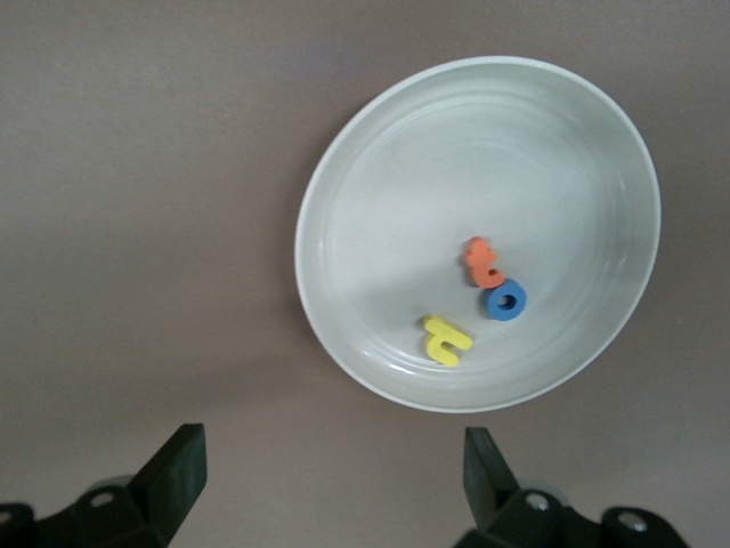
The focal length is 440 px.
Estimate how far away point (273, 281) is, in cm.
26.1
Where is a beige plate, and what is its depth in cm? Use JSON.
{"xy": [399, 206], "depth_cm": 24.6}
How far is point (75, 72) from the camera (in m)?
0.218
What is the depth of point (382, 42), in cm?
22.1
